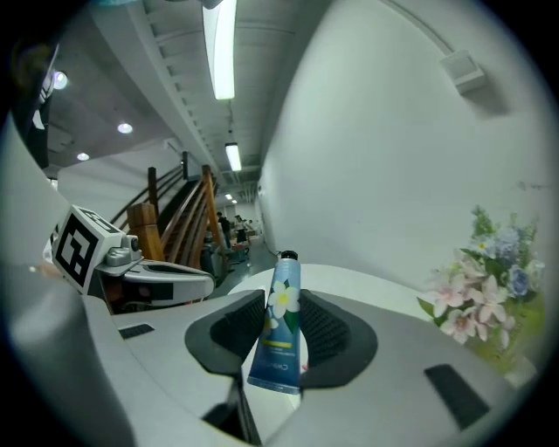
Work out whether point (220, 287) or point (387, 126) is the more distant one.
a: point (387, 126) b: point (220, 287)
b
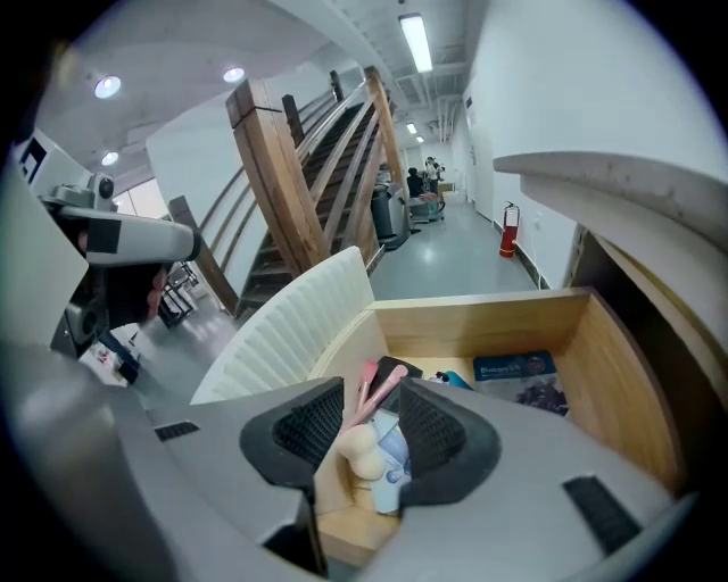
Work out whether point (463, 249) or the blue booklet at (519, 375) is the more distant one.
a: the blue booklet at (519, 375) b: point (463, 249)
b
